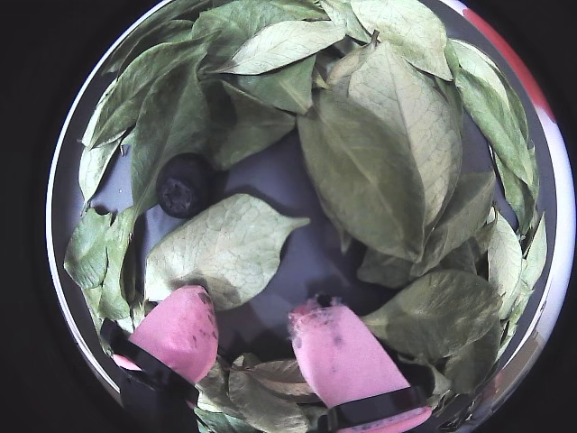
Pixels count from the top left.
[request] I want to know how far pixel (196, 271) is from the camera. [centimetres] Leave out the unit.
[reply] 12.3
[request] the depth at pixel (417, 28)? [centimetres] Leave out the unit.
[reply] 12.2
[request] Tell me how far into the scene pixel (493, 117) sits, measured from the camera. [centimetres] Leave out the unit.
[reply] 12.5
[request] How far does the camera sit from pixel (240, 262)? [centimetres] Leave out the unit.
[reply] 12.2
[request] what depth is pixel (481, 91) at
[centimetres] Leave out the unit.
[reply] 12.4
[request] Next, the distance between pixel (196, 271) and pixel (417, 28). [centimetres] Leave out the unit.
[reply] 8.6
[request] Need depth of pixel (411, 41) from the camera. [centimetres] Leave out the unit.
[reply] 12.2
